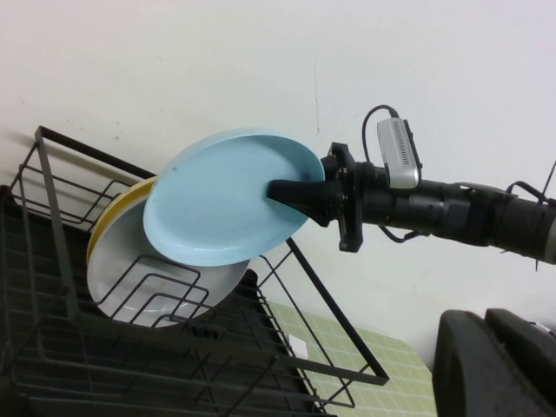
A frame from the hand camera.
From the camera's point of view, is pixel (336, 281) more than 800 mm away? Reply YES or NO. YES
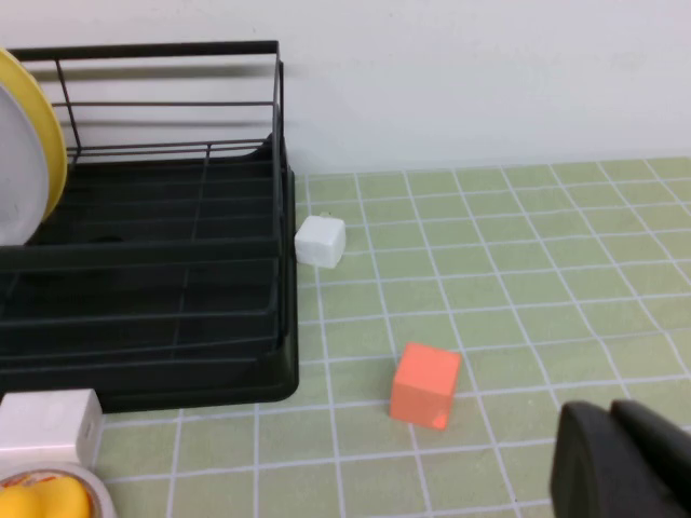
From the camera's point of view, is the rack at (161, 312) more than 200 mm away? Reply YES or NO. YES
